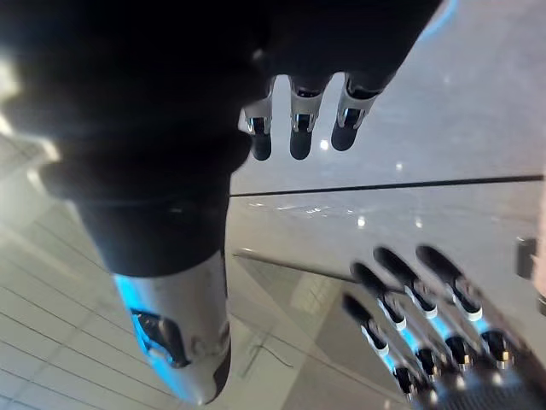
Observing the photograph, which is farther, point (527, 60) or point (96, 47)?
point (527, 60)

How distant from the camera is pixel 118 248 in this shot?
0.060 m

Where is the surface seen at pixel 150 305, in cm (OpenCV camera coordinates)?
(-3.1, 2.5, 7.0)

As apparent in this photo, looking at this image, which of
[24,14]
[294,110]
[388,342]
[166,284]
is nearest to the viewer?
[24,14]

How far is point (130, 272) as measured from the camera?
6.4cm

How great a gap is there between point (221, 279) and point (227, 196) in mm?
30

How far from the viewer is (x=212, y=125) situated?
0.051m

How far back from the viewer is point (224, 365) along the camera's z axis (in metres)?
0.097

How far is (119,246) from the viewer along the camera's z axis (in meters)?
0.060

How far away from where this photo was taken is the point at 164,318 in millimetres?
73

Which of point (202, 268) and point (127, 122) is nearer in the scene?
point (127, 122)

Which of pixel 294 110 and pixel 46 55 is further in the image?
pixel 294 110

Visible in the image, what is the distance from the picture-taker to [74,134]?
0.152 feet

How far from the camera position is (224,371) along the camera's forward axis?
9.9 cm

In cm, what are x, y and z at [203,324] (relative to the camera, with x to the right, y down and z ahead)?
(-1.9, 3.4, 8.0)

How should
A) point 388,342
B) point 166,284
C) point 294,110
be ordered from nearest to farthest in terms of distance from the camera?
1. point 166,284
2. point 294,110
3. point 388,342

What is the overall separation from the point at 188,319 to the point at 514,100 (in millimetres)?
277

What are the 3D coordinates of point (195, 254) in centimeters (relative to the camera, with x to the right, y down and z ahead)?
(-1.8, 1.0, 6.7)

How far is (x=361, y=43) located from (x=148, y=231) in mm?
73

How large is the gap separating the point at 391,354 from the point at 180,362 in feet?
0.605

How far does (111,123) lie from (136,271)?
3.6cm

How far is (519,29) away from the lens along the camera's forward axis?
0.169m

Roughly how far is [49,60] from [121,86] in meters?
0.011
